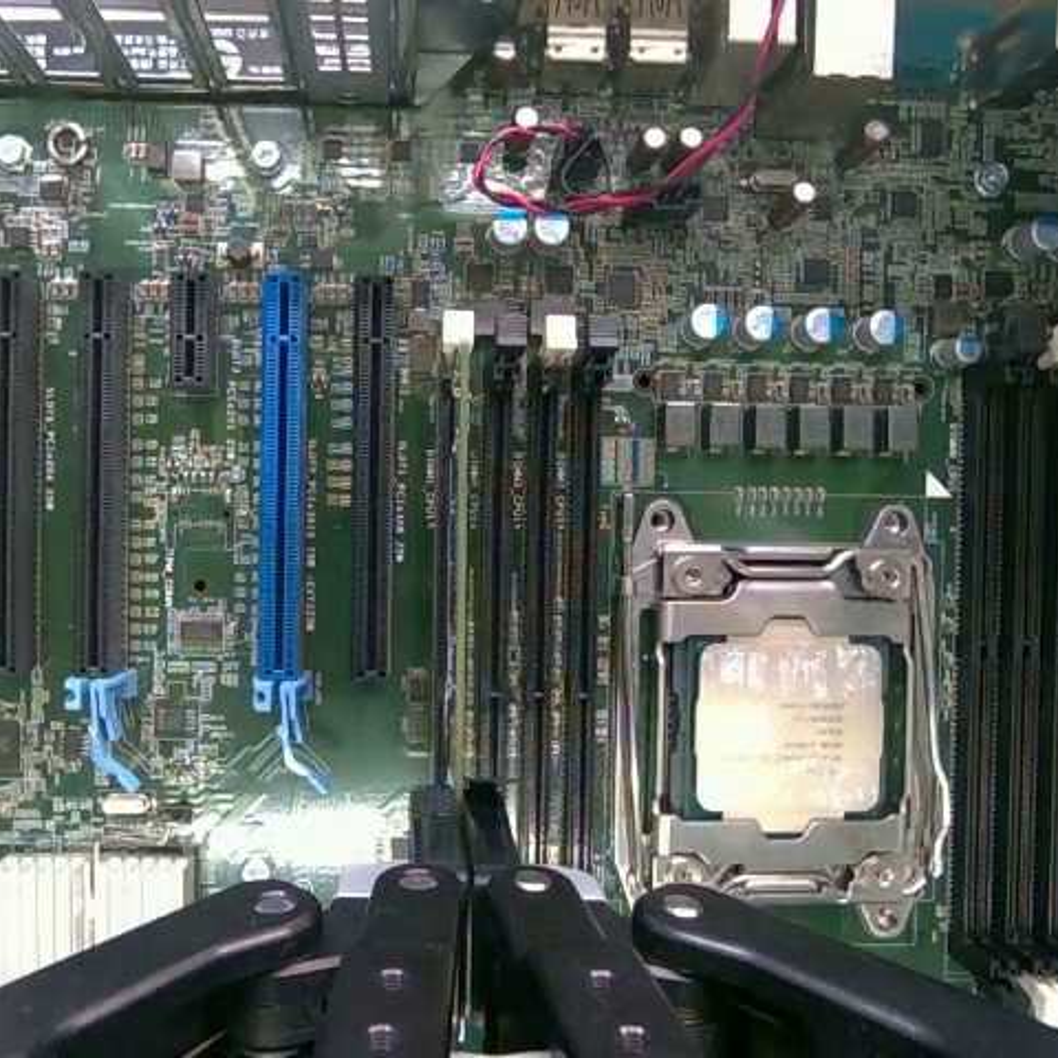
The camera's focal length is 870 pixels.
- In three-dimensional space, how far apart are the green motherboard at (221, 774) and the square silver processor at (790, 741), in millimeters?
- It comes to 132 millimeters.
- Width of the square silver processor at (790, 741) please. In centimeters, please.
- Roughly 4.5 centimeters.
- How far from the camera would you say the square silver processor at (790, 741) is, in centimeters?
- Maybe 19.9 centimeters.
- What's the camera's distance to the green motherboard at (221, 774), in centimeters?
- I'd say 20.2 centimeters.
